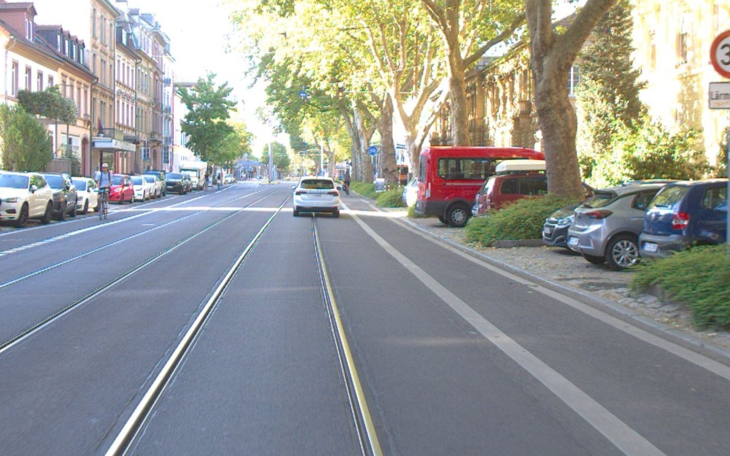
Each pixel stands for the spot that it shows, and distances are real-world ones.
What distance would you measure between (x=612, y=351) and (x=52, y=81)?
55446mm

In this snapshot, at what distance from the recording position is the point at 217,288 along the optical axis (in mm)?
12937

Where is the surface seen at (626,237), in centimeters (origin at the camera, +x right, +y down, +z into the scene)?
(456, 15, 1688)

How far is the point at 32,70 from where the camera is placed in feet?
177

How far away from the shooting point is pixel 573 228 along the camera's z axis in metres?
17.7

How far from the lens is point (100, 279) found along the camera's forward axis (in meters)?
13.9

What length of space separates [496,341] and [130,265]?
8366 mm

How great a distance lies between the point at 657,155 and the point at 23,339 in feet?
105

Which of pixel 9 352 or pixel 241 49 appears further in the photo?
pixel 241 49

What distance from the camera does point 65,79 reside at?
62.2m

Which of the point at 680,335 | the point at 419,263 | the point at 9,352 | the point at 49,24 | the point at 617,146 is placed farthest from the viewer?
the point at 49,24

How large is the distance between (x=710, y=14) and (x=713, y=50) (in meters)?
30.3

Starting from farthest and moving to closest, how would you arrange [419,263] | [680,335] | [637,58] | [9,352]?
[637,58], [419,263], [680,335], [9,352]

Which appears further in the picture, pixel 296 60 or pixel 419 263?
pixel 296 60

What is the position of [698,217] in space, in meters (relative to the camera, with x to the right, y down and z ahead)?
(4.85, -0.15, 14.14)

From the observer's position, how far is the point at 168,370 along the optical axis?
24.7 feet

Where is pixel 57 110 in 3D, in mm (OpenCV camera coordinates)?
(-17486, -6372, 52859)

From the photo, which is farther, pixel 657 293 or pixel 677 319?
pixel 657 293

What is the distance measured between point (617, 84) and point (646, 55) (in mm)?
6091

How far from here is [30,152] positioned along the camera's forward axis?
48.4 m

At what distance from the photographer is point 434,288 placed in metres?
13.5

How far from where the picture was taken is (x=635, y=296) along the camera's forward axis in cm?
1280

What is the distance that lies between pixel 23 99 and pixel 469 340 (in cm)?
4731
